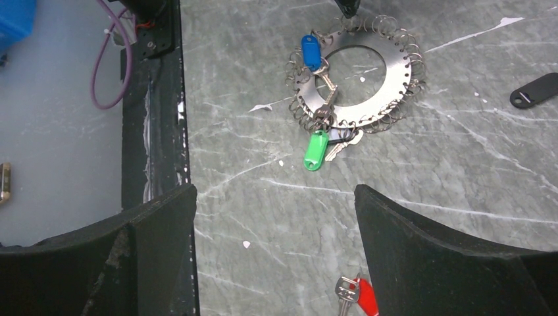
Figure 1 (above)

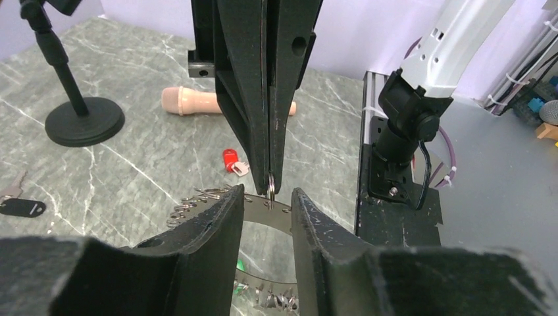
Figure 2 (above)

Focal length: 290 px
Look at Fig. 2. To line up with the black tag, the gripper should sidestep left.
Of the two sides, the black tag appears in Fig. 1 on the right.
